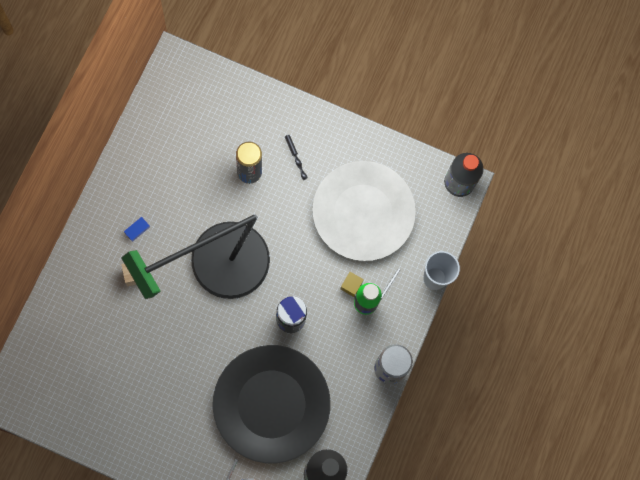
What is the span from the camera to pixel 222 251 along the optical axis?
2480mm

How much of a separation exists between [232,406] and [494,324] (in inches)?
40.15

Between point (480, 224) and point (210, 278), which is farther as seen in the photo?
point (480, 224)

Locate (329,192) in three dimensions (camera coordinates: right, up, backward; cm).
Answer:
(2.0, 10.0, -252.5)

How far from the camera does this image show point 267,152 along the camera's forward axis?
2.55 m

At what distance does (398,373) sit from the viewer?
2.33 metres

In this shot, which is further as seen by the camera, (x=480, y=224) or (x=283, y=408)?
(x=480, y=224)

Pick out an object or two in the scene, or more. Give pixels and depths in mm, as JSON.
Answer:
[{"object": "bottle", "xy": [367, 298], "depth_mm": 2366}, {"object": "can", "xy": [393, 364], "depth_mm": 2337}]

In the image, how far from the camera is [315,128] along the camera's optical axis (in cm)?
257.0

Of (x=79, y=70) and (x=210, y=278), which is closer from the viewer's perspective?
(x=79, y=70)

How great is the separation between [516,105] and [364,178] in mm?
959

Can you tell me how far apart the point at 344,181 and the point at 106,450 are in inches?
29.16

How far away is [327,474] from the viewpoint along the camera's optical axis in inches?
82.94

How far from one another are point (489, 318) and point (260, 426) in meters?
0.99

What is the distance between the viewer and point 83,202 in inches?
98.78

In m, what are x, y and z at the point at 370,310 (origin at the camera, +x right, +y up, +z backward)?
(0.103, -0.144, -2.434)

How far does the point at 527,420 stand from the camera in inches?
123.81

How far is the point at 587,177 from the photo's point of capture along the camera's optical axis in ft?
10.85
